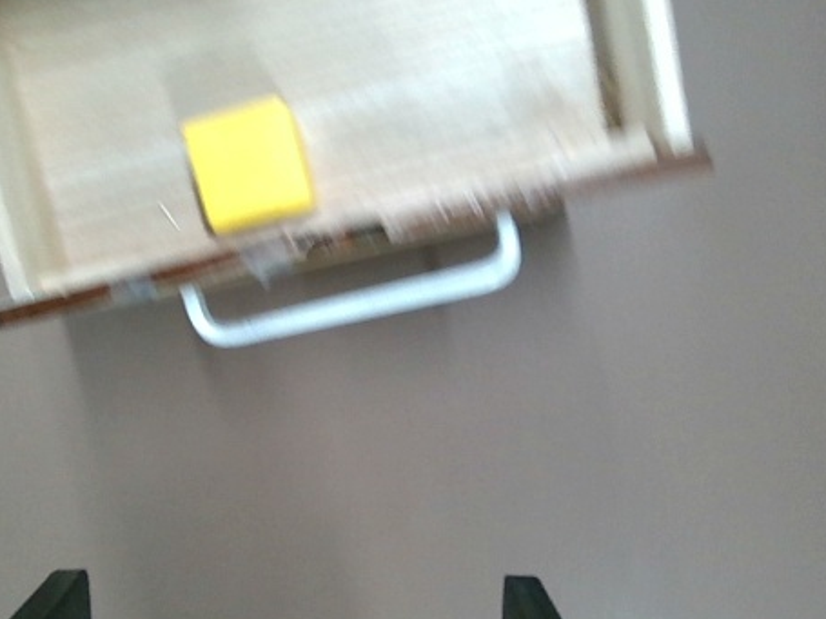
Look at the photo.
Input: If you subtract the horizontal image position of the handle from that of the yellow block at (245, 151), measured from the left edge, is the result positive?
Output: no
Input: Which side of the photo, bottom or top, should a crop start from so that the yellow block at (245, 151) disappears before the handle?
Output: top
